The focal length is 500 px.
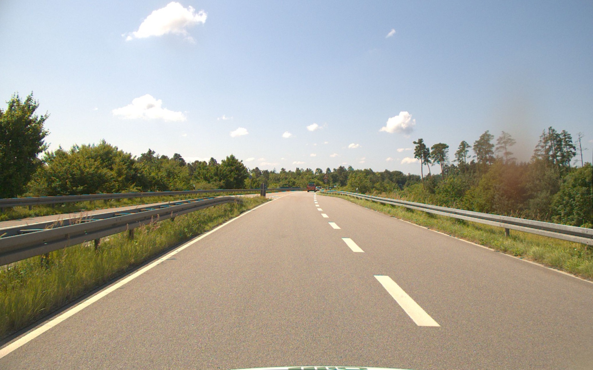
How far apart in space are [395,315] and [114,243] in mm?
7112

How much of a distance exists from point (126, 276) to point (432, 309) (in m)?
4.87

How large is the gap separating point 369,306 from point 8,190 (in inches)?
919

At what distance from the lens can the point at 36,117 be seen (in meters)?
26.0

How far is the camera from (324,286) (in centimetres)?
746

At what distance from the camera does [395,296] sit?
6806mm

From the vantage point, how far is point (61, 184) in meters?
33.5

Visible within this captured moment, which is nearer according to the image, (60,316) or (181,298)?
(60,316)

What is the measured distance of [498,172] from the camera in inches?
2591

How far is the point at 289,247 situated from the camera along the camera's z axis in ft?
39.2

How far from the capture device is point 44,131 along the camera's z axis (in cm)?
2482

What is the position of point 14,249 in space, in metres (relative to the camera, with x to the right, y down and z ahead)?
(-3.37, 0.76, 5.85)

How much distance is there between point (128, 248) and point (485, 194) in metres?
62.1

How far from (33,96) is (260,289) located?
24.2m

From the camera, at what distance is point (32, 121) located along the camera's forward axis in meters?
25.6

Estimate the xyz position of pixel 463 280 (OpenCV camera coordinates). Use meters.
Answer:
(2.69, 1.56, 8.29)

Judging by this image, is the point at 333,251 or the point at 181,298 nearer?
the point at 181,298

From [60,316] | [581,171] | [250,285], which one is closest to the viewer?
[60,316]

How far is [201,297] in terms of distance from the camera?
21.9 ft

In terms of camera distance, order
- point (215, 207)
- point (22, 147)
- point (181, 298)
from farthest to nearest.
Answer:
point (22, 147), point (215, 207), point (181, 298)

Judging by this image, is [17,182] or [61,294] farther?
[17,182]

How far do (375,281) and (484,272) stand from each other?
2.40m

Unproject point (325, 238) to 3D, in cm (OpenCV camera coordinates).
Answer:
(70, 154, 1431)
